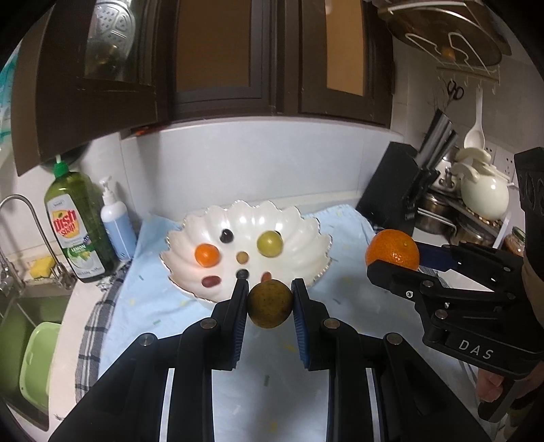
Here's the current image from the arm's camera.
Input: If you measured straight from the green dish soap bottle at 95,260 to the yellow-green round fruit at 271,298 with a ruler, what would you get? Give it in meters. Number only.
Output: 0.396
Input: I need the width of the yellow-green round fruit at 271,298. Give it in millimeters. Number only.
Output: 26
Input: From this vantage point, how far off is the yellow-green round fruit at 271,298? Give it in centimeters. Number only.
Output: 10.2
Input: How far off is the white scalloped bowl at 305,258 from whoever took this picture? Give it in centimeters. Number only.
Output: 36.7
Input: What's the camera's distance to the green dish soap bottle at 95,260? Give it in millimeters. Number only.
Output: 301
